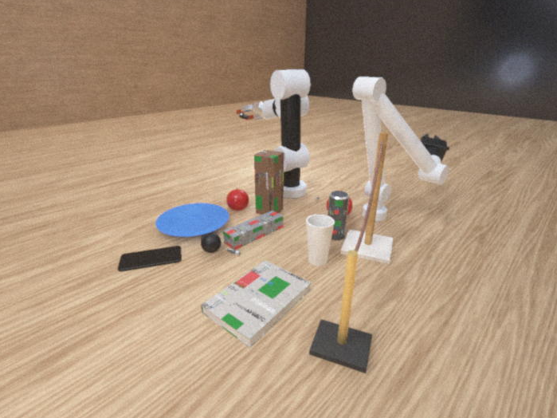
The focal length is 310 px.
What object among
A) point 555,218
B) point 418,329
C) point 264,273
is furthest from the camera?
point 555,218

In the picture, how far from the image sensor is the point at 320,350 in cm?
54.2

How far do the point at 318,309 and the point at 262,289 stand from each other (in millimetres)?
123

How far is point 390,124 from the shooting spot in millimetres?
803

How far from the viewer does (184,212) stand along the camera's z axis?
1021 millimetres

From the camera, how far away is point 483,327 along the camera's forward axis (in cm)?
60.8

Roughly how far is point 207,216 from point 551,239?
3.325 feet

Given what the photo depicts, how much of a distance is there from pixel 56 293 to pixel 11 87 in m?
2.143

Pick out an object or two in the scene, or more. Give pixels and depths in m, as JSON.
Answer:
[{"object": "plate", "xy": [192, 219], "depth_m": 0.987}, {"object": "box", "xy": [253, 230], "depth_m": 0.864}, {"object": "phone", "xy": [150, 258], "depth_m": 0.791}]

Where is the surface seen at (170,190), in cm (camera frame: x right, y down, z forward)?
(-41.6, -7.2, 121.1)

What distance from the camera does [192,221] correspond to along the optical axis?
3.207ft

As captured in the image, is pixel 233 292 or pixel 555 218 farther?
pixel 555 218

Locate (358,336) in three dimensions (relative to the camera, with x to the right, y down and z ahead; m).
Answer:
(0.143, 0.228, 0.569)

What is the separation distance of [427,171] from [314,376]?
2.035ft

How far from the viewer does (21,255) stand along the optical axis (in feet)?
2.674

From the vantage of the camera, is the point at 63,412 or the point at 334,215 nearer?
the point at 63,412

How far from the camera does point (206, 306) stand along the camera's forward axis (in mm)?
625

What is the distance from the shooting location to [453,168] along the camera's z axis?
1.456m
